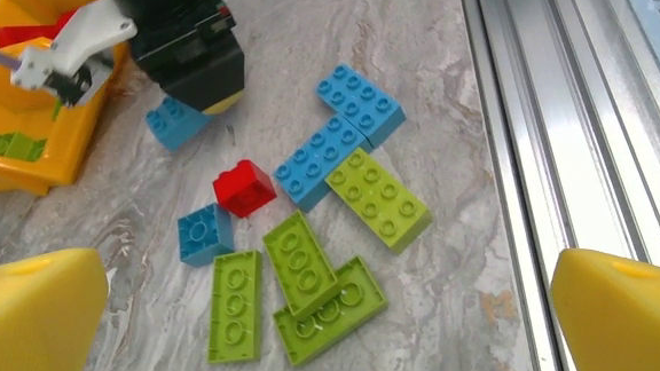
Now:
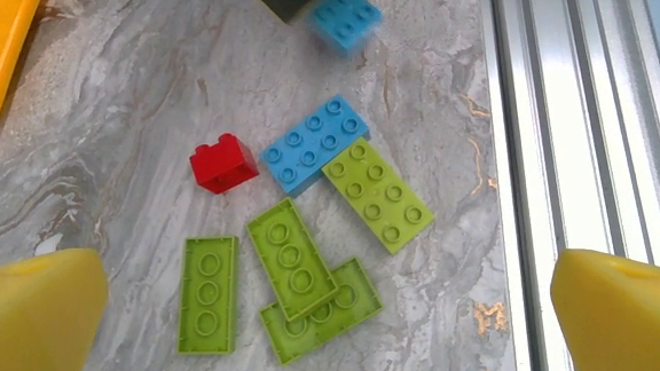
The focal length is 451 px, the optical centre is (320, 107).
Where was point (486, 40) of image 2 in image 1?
[475, 53]
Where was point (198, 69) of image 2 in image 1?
[228, 117]
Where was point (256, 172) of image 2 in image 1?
[273, 194]
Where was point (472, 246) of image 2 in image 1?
[474, 238]
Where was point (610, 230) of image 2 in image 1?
[616, 207]
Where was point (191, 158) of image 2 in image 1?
[214, 183]
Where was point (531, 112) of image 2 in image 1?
[522, 107]
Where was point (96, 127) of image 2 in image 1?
[147, 176]
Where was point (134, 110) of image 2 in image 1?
[177, 158]
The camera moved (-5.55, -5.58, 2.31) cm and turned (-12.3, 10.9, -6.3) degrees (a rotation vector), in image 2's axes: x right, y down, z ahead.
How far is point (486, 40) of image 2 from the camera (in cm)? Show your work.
Same point in image 1: (475, 53)
Lens distortion: small
Without the rotation = (475, 53) rotated by (12.3, -10.9, 6.3) degrees = (399, -31)
Disparity in x = 399 - 486 = -87 px
Pixels from centre = 399 - 320 = 79 px
Depth = (focal length * move right - pixels from centre * move ahead) / disparity = (451 * (-5.55) - 79 * 2.31) / (-87) = (-2503.05 - 182.49) / (-87) = -2685.54 / (-87) = 30.9 cm
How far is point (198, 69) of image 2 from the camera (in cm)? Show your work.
Same point in image 1: (228, 117)
Lens distortion: small
Without the rotation = (228, 117) rotated by (12.3, -10.9, 6.3) degrees = (136, 0)
Disparity in y = 0 - 69 = -69 px
Pixels from centre = 0 - 107 = -107 px
Depth = (focal length * move down - pixels from centre * move ahead) / disparity = (451 * (-5.58) - (-107) * 2.31) / (-69) = (-2516.58 - (-247.17)) / (-69) = -2269.41 / (-69) = 32.9 cm
